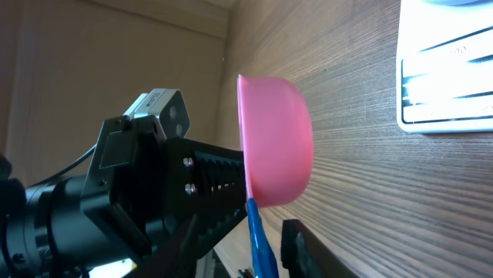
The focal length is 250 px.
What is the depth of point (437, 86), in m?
0.18
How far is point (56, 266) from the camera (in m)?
0.13
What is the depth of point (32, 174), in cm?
71.0
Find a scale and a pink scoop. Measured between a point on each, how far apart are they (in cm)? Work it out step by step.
Scale: at (444, 61), depth ≈ 17.4 cm
Pink scoop: at (276, 136), depth ≈ 10.6 cm
Gap in the image plane ≈ 13.8 cm
Depth gap = 17.4 − 10.6 = 6.8 cm
Distance = √(gap in the image plane² + depth gap²) = √(13.8² + 6.8²) = 15.4 cm
